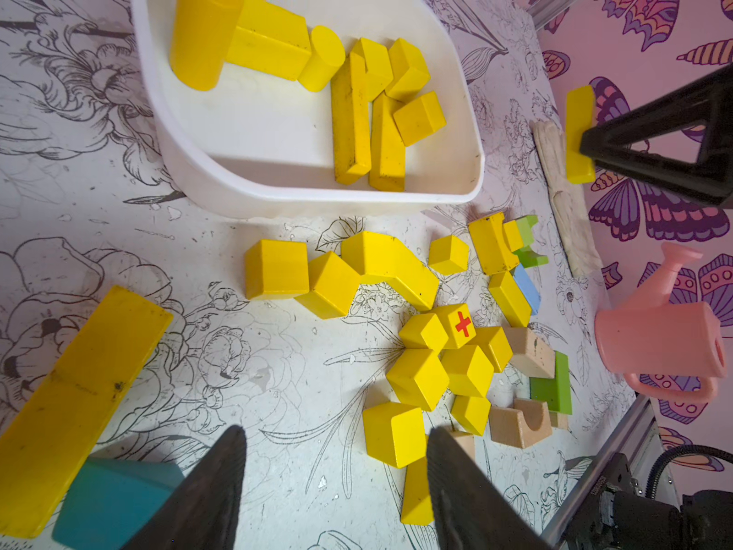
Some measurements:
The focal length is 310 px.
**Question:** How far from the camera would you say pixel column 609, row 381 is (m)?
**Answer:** 0.521 metres

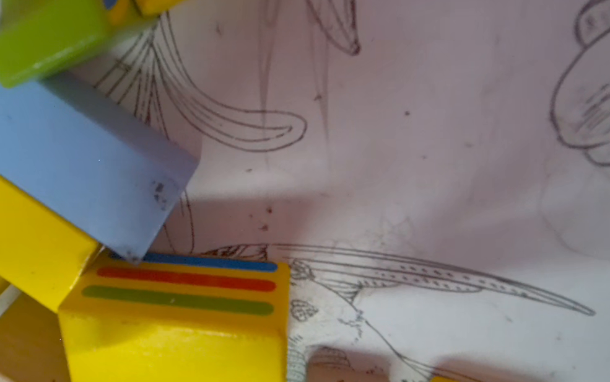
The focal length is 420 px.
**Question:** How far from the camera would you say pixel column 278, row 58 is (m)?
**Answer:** 0.101 metres

